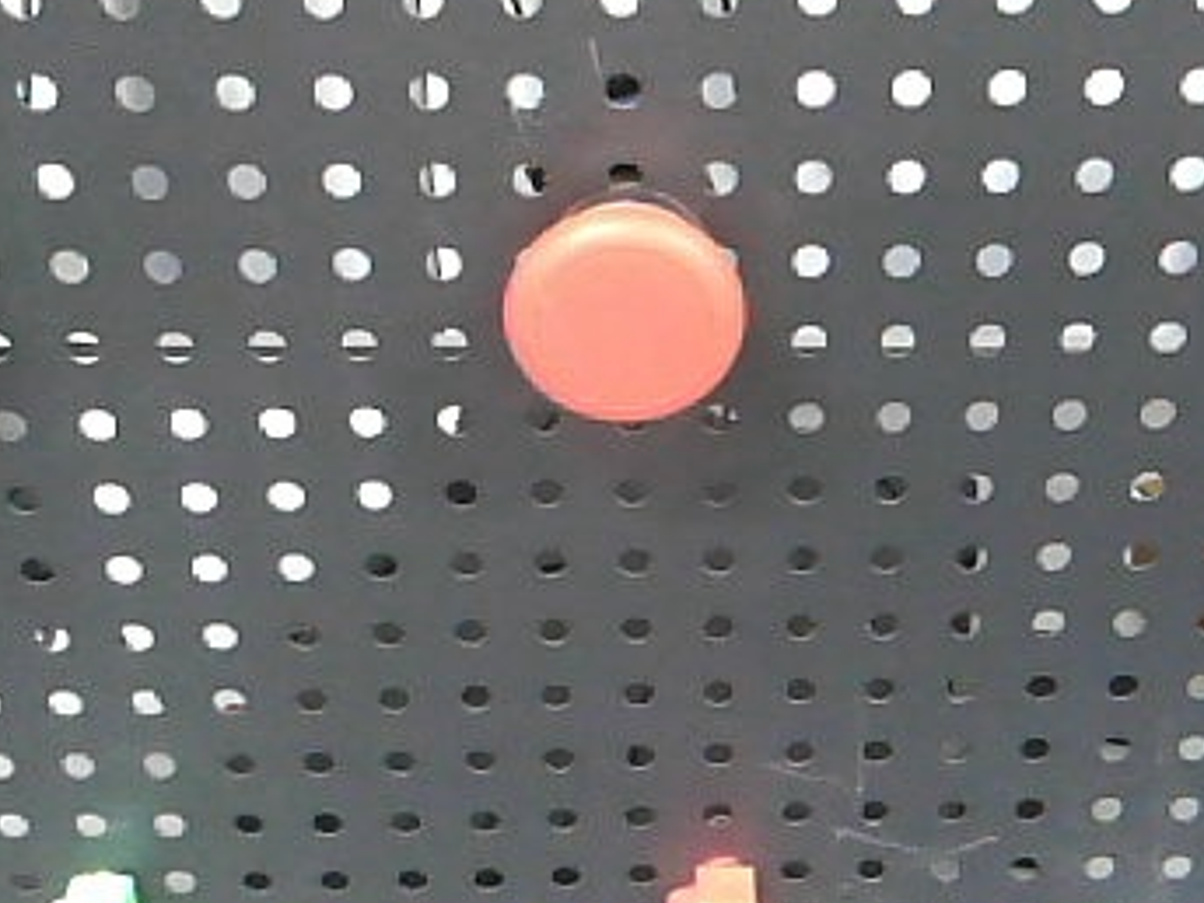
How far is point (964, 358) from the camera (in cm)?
30.3
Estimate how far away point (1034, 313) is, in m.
0.30
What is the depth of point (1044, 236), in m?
0.29
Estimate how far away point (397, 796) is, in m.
0.35
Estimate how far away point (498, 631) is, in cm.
32.9
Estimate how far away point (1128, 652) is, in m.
0.34
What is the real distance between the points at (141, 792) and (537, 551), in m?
0.10
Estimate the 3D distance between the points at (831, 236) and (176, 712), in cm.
16.2
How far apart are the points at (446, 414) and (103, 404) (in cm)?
6.1
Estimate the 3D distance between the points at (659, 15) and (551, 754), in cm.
15.4
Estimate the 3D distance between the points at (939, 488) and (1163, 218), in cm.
6.4
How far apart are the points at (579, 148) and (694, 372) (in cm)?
4.2
